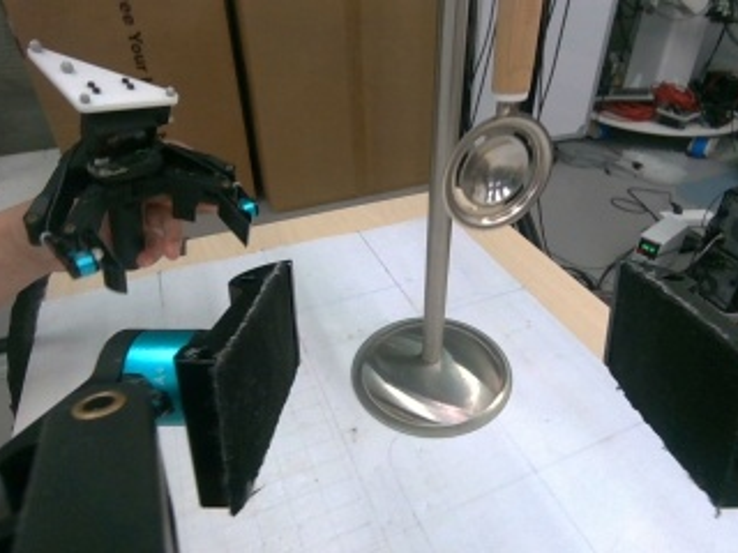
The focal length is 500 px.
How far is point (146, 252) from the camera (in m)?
0.411
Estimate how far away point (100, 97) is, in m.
0.307
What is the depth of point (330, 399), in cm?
44.3
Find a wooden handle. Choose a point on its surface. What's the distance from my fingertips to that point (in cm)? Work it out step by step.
Where the fingertips would meet: pixel (440, 305), depth ≈ 11.2 cm
Wooden handle: pixel (524, 24), depth ≈ 23.2 cm
Forward = object depth − fingertip depth = 23.2 − 11.2 = 12.0 cm
Right of the fingertips ≈ 4.9 cm
Down from the fingertips ≈ -12.4 cm
Total distance = √(forward² + right² + down²) = √(12.0² + 4.9² + (-12.4)²) = 17.9 cm
